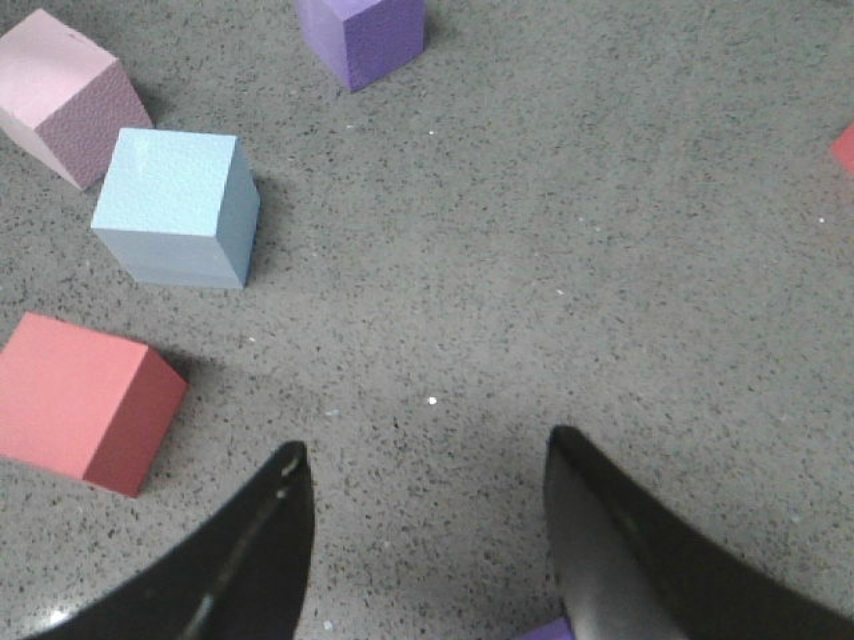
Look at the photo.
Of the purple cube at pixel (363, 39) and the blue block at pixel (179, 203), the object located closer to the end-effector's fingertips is the blue block.
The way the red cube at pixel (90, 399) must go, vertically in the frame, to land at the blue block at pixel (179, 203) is up.
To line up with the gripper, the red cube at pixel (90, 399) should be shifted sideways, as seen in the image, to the right.
